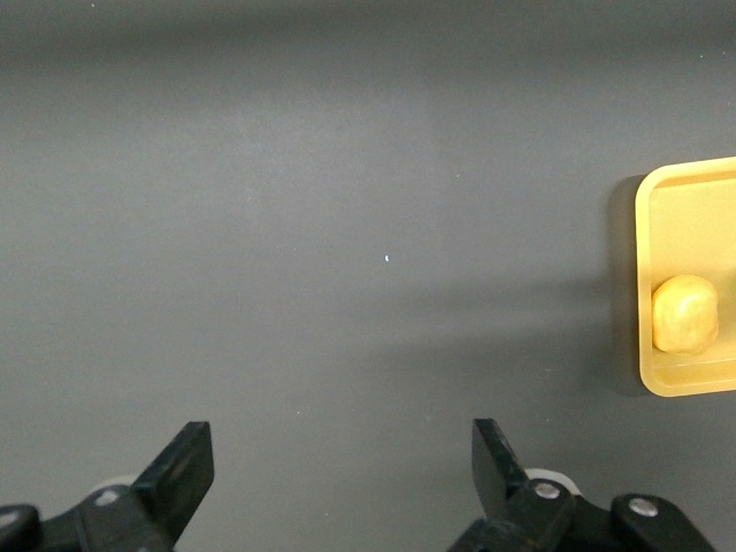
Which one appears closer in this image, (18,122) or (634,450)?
(18,122)

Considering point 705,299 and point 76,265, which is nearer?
point 705,299

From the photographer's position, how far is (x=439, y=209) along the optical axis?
0.511m

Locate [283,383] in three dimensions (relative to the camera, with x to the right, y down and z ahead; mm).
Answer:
(-108, 126, 545)

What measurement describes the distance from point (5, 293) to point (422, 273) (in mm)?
500

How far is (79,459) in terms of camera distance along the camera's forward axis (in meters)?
0.564

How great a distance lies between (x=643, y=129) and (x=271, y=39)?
1.391ft

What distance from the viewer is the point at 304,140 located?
500 mm

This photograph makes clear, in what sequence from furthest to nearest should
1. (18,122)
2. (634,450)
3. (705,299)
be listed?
(634,450) > (18,122) > (705,299)

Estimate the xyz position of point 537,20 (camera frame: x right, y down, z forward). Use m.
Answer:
(0.180, -0.282, 0.478)

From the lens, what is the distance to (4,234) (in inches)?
20.43

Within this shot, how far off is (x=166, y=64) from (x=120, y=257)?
0.224 m

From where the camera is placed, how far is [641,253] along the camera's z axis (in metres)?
0.487

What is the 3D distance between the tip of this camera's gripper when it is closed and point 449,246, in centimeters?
38.1

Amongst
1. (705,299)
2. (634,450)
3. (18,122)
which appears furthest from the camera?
(634,450)

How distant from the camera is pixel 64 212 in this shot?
51.5 centimetres

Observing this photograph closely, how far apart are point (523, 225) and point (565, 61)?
0.183m

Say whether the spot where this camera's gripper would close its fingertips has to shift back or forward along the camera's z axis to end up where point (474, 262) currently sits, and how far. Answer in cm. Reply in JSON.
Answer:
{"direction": "forward", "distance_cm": 35.6}

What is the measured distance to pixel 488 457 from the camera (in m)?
0.129

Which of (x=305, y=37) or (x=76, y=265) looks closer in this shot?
(x=305, y=37)

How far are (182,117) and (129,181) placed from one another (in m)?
0.096

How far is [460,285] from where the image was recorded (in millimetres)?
524

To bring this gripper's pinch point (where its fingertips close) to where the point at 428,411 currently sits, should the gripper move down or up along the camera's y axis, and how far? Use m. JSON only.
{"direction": "down", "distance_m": 0.098}

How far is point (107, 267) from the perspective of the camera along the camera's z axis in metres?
0.524

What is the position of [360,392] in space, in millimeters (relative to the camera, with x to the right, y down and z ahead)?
(-14, 137, 547)

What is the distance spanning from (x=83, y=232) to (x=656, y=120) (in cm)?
66.7

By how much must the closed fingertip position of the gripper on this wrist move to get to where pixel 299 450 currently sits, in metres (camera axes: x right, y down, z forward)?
(-0.080, 0.151, 0.395)
